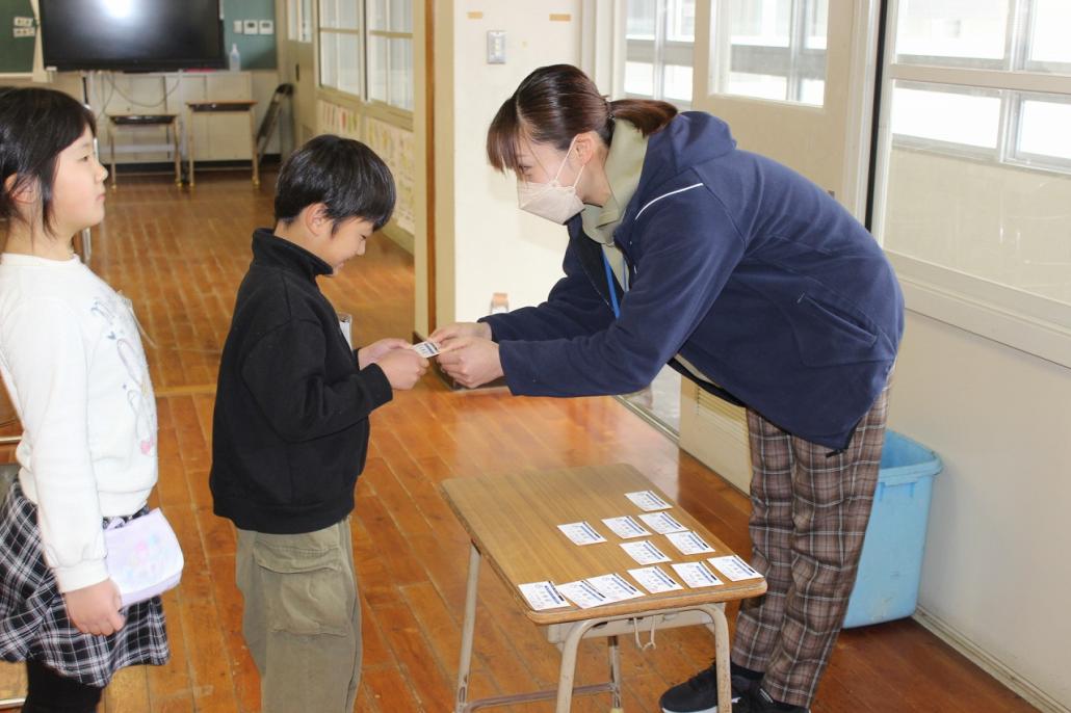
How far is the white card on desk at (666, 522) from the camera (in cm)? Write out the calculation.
Endpoints: (638, 516), (687, 530)
Actual span ≈ 8.3 cm
Span in the image = √((687 − 638)² + (530 − 516)²) = 51 px
Focal length ≈ 1150 px
Distance = focal length × actual span / span in the image = 1150 × 8.3 / 51 = 187.2 cm
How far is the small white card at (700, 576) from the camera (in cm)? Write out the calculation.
Endpoints: (671, 565), (722, 583)
Actual span ≈ 8.0 cm
Span in the image = √((722 − 671)² + (583 − 565)²) = 54 px
Distance = focal length × actual span / span in the image = 1150 × 8.0 / 54 = 170.4 cm
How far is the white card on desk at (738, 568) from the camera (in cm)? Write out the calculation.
Endpoints: (708, 558), (762, 577)
Actual span ≈ 8.4 cm
Span in the image = √((762 − 708)² + (577 − 558)²) = 57 px
Distance = focal length × actual span / span in the image = 1150 × 8.4 / 57 = 169.5 cm
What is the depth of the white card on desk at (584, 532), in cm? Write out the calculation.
Endpoints: (557, 527), (605, 541)
Actual span ≈ 7.9 cm
Span in the image = √((605 − 557)² + (541 − 527)²) = 50 px
Distance = focal length × actual span / span in the image = 1150 × 7.9 / 50 = 181.7 cm
